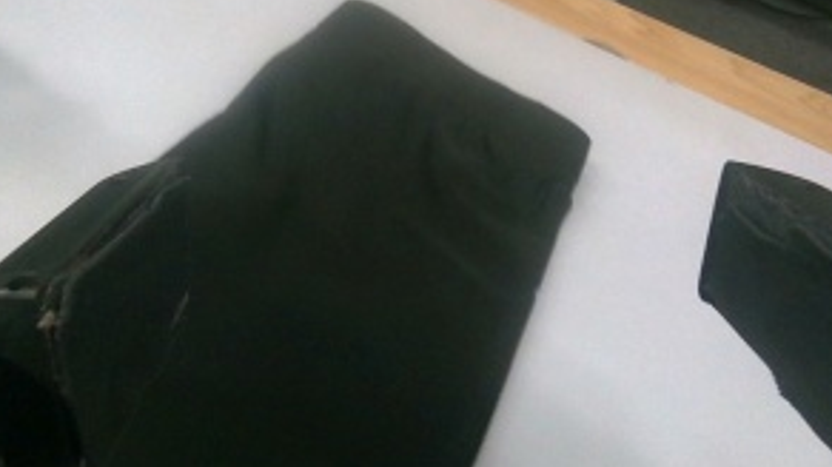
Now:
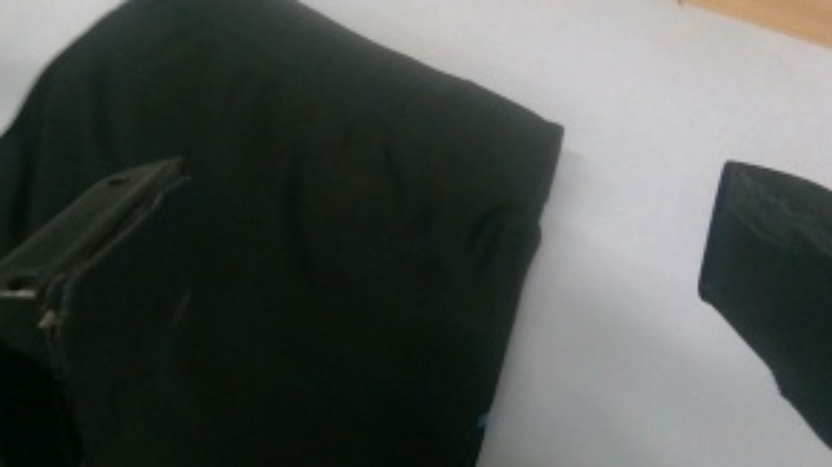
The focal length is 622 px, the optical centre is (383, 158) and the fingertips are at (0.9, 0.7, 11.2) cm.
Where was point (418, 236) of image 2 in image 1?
[504, 189]
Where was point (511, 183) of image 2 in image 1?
[559, 161]
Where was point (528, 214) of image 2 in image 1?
[567, 184]
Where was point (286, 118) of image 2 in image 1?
[421, 111]
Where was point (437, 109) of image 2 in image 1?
[516, 111]
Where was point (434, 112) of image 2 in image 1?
[514, 112]
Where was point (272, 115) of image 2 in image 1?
[413, 109]
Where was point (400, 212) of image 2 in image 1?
[491, 172]
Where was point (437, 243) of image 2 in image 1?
[514, 195]
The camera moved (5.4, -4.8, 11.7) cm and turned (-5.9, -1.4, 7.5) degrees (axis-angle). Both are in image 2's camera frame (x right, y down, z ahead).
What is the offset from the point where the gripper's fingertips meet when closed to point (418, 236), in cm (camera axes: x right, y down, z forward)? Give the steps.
Match in image 1: (504, 189)
Lens distortion: small
Without the rotation = (504, 189) rotated by (5.9, 1.4, -7.5) degrees = (519, 108)
Parallax in y = 108 - 236 = -128 px
Pixels from centre = 108 - 158 = -50 px
Depth = (focal length * move down - pixels from centre * move ahead) / parallax = (622 * (-4.8) - (-50) * 11.7) / (-128) = (-2985.6 - (-585)) / (-128) = -2400.6 / (-128) = 18.8 cm
Right of the camera = (x - centre x) * depth / focal length = (418 - 383) * 18.8 / 622 = 1.1 cm
Down from the camera = (y - centre y) * depth / focal length = (236 - 158) * 18.8 / 622 = 2.4 cm
Offset = (right, down, depth) - fingertips = (1.1, 2.4, 18.8) - (0.9, 0.7, 11.2) = (0.2, 1.7, 7.6) cm
Between the fingers? no
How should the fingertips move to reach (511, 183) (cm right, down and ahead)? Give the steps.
Match in image 1: (559, 161)
Lens distortion: small
Without the rotation = (559, 161) rotated by (5.9, 1.4, -7.5) degrees = (571, 72)
Parallax in y = 72 - 183 = -111 px
Pixels from centre = 72 - 158 = -86 px
Depth = (focal length * move down - pixels from centre * move ahead) / parallax = (622 * (-4.8) - (-86) * 11.7) / (-111) = (-2985.6 - (-1006.2)) / (-111) = -1979.4 / (-111) = 17.8 cm
Right of the camera = (x - centre x) * depth / focal length = (511 - 383) * 17.8 / 622 = 3.7 cm
Down from the camera = (y - centre y) * depth / focal length = (183 - 158) * 17.8 / 622 = 0.7 cm
Offset = (right, down, depth) - fingertips = (3.7, 0.7, 17.8) - (0.9, 0.7, 11.2) = (2.8, 0.0, 6.6) cm
Between the fingers? no
